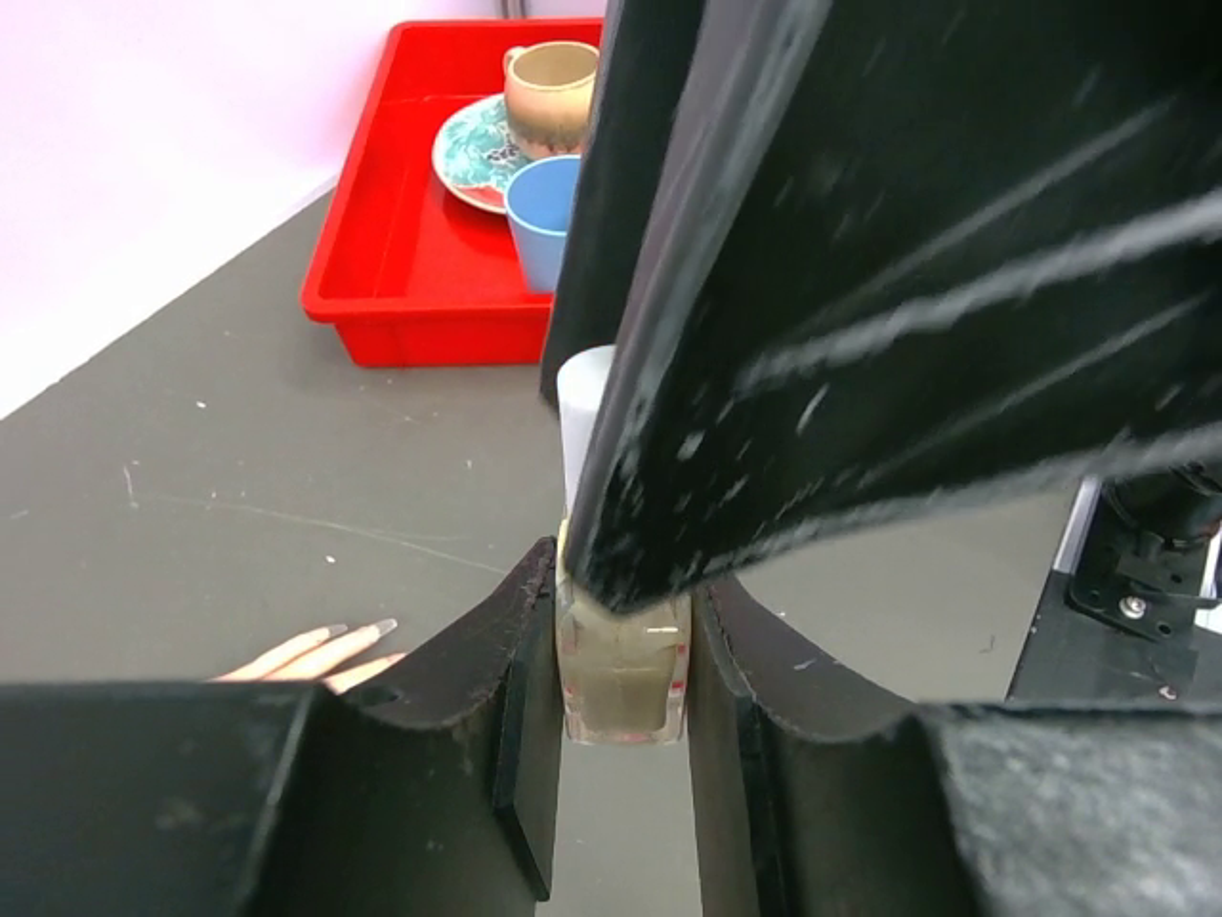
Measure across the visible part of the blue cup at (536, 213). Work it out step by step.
Actual span ≈ 8.5 cm
Endpoints: (525, 278), (546, 160)
Span in pixels = √((546 - 525)² + (278 - 160)²) = 120 px
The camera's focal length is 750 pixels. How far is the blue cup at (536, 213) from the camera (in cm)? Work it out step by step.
Distance = focal length × actual span / span in pixels = 750 × 8.5 / 120 = 53.1 cm
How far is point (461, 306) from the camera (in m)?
0.518
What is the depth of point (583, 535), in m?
0.082
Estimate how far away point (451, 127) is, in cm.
74.3
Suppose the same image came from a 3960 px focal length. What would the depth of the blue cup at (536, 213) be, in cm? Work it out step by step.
Distance = focal length × actual span / span in pixels = 3960 × 8.5 / 120 = 280.5 cm
